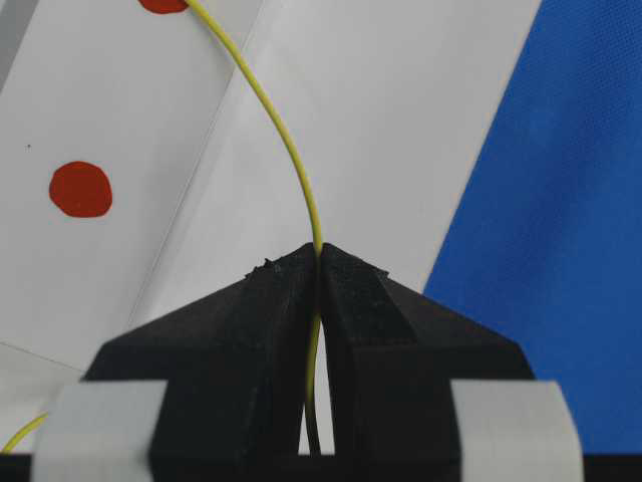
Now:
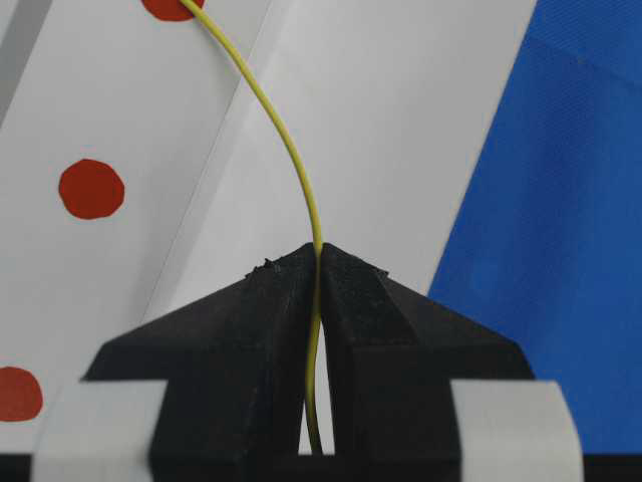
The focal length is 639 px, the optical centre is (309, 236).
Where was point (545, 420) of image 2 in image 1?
on the gripper
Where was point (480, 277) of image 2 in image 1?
[535, 123]
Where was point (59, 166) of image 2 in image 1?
out of view
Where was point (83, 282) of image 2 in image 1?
[154, 80]
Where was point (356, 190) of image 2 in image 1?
[420, 16]
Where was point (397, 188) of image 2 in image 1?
[460, 17]
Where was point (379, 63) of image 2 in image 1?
out of view
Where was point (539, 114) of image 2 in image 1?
out of view
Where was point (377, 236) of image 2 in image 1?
[438, 65]
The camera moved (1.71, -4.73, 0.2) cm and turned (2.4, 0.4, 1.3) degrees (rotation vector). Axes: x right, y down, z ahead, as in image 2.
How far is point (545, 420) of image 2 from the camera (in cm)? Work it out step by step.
In image 1: it moves with the camera, so can't triangulate
Depth ≈ 6.6 cm
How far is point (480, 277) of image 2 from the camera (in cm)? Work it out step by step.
In image 1: (535, 123)
Lens distortion: small
Without the rotation = (535, 123) rotated by (-2.4, -0.4, -1.3) degrees = (526, 146)
Disparity in y = 146 - 277 = -131 px
Pixels from centre = 146 - 236 = -90 px
Depth = (focal length × move down - pixels from centre × move ahead) / disparity = (639 × (-4.73) - (-90) × 0.2) / (-131) = (-3022.47 - (-18)) / (-131) = -3004.47 / (-131) = 22.9 cm
